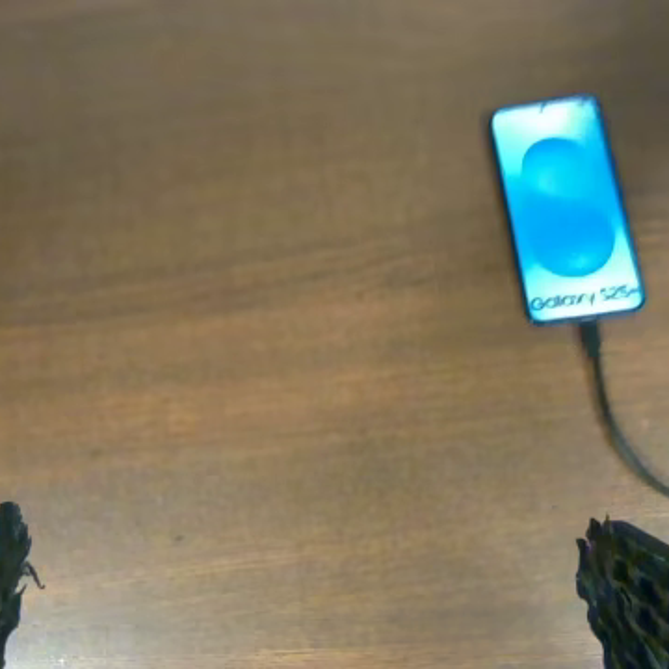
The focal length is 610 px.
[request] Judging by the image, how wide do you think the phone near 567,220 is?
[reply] Approximately 7.5 cm.
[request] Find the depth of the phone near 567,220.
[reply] Approximately 40.5 cm.
